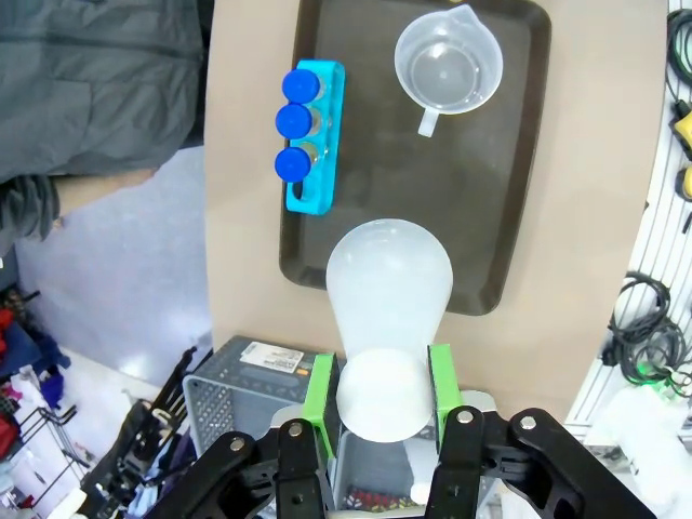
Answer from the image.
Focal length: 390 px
Question: How much distance separates the camera from point 38,279? Tell me briefly.
Answer: Point 38,279 has a depth from the camera of 1.977 m.

Question: How much distance separates the camera from point 662,76? Tell me briefly.
Answer: Point 662,76 has a depth from the camera of 0.340 m.

Question: How much distance separates the camera from point 441,275? Tell me briefly.
Answer: Point 441,275 has a depth from the camera of 0.229 m.

Question: How much distance separates the camera from point 35,376? Tell me briefly.
Answer: Point 35,376 has a depth from the camera of 2.053 m.

Question: How much distance separates the camera from point 358,498? Tell me briefly.
Answer: Point 358,498 has a depth from the camera of 0.658 m.

Question: How much distance separates the camera from point 292,479? Tell me briefly.
Answer: Point 292,479 has a depth from the camera of 0.087 m.

Question: For this image, determine the depth of point 453,227. Tell me briefly.
Answer: Point 453,227 lies at roughly 0.470 m from the camera.

